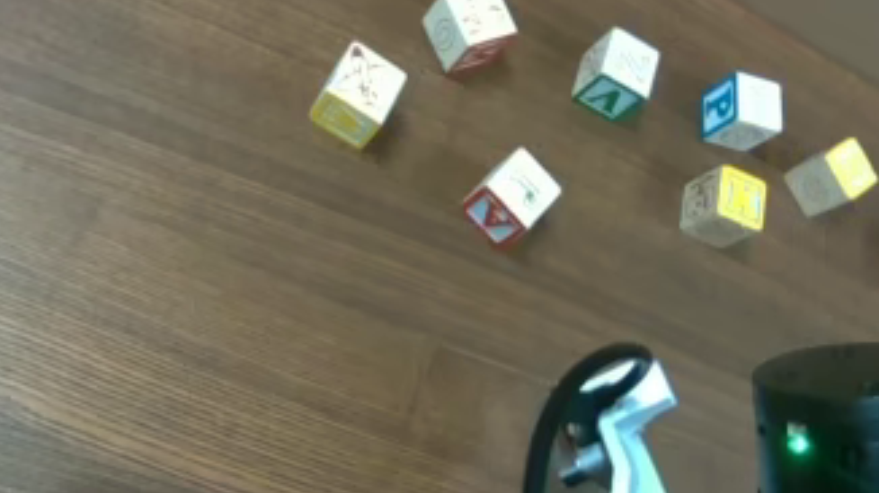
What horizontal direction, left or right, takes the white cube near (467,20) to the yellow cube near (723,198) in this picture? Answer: right
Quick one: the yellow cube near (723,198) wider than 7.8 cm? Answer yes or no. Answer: no
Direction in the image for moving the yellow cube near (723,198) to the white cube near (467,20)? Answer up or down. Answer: up
